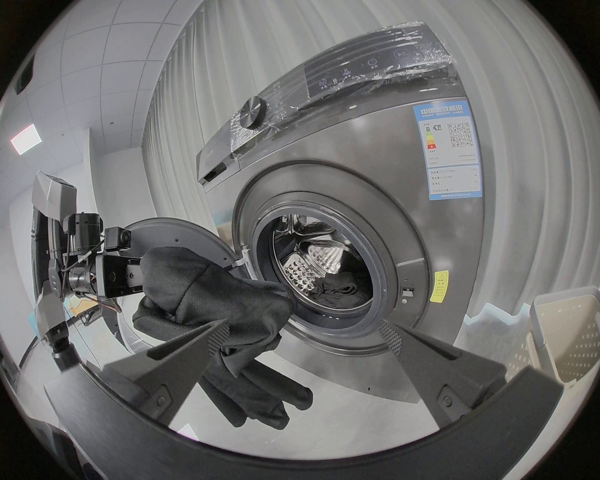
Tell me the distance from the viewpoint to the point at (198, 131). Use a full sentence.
The point at (198, 131) is at a depth of 38.5 inches.

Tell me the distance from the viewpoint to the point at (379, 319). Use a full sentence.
The point at (379, 319) is at a depth of 10.5 inches.

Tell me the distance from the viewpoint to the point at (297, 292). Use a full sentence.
The point at (297, 292) is at a depth of 19.0 inches.

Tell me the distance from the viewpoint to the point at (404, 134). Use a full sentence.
The point at (404, 134) is at a depth of 5.7 inches.

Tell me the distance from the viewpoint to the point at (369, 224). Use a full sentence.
The point at (369, 224) is at a depth of 8.8 inches.

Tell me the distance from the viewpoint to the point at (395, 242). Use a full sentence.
The point at (395, 242) is at a depth of 8.1 inches.

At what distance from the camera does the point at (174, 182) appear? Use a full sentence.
The point at (174, 182) is at a depth of 62.5 inches.

